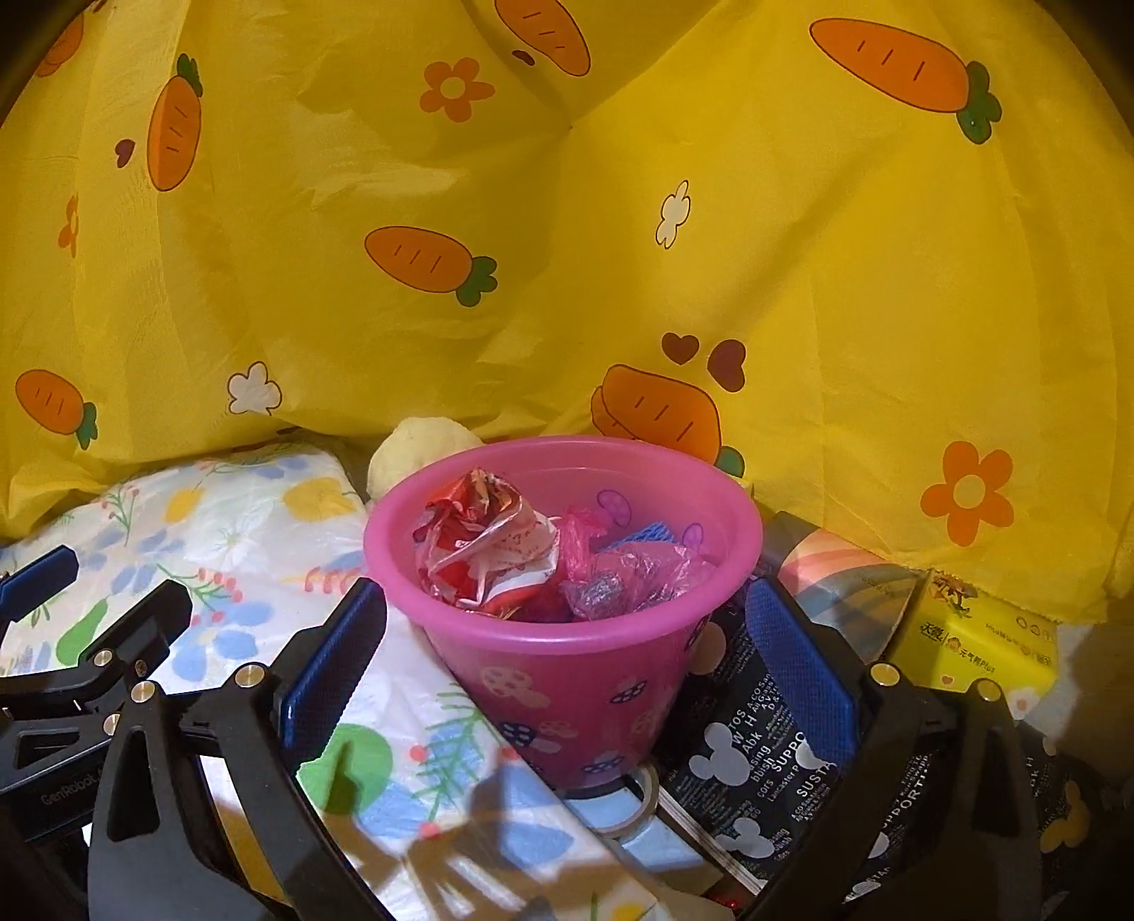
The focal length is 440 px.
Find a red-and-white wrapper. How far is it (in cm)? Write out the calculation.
Pixel: (486, 548)
Endpoints: (429, 500), (531, 597)
Span in the image = √((531 − 429)² + (597 − 500)²) = 141 px
Actual span ≈ 7.4 cm
Distance = focal length × actual span / span in the image = 440 × 7.4 / 141 = 23.1 cm
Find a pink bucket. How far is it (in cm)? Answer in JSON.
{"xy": [580, 698], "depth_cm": 20.2}
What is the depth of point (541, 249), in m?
0.51
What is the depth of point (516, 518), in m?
0.21
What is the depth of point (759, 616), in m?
0.10
